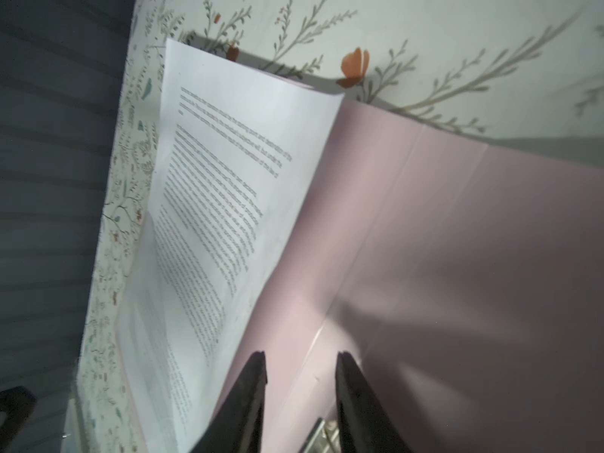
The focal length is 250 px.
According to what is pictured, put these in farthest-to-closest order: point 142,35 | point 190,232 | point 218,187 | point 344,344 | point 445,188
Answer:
1. point 142,35
2. point 190,232
3. point 218,187
4. point 344,344
5. point 445,188

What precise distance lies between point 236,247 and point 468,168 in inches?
4.84

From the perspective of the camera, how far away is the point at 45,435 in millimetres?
517

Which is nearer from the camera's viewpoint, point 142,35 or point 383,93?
point 383,93

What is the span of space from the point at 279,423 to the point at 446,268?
0.108 meters

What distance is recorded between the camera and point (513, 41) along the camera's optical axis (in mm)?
74

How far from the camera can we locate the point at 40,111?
343 mm

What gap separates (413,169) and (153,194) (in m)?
0.250

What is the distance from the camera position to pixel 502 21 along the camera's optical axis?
0.076m

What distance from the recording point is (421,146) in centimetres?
8.8

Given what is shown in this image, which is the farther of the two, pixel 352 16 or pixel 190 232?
pixel 190 232

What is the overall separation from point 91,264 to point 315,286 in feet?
1.687

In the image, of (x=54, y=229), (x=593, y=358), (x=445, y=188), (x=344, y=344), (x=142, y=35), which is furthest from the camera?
(x=54, y=229)

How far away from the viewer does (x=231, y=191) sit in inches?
6.36

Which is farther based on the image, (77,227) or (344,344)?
(77,227)

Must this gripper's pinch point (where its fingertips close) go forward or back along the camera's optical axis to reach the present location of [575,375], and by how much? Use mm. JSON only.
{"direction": "back", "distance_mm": 34}

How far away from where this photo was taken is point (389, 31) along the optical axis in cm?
9.9

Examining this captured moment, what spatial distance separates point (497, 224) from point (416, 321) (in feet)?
0.125

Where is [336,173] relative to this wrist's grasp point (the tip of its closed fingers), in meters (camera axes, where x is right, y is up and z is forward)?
(0.016, 0.070, 0.015)

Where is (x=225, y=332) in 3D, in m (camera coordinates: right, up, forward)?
(-0.047, -0.061, 0.158)

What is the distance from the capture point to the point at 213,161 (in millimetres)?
179

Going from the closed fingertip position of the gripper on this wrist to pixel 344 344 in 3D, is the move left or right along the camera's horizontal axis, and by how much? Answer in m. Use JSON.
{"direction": "right", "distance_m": 0.019}

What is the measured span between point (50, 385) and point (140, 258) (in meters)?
0.448

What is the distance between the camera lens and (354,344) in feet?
0.338

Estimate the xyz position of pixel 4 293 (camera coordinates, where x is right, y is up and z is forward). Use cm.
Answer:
(-45.8, -9.7, 39.0)

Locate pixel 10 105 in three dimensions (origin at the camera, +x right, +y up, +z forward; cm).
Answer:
(-37.7, 14.7, 32.3)

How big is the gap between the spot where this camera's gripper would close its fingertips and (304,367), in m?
0.027
